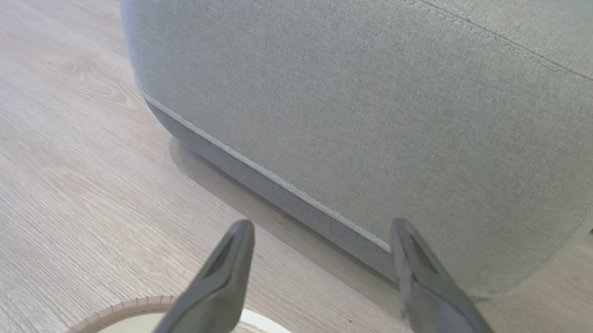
Does the grey seat seen at (377, 86) fall at a range of less than 10 cm from the camera? Answer in JSON.
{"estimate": false}

In terms of distance to the camera, which is greater: the surface at (257, 310) or the surface at (518, 204)? Answer in JSON.
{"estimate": "surface at (257, 310)"}

Camera-to-surface at (95, 207) range? Measure in centimeters. Answer in JSON.
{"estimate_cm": 48.9}

please estimate depth for the surface at (207, 201)
Measure in centimeters. Answer in JSON.
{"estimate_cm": 52.6}

For this image, is the camera closer to the surface at (2, 155) or not, when compared with the surface at (512, 102)? Answer in JSON.
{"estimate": false}

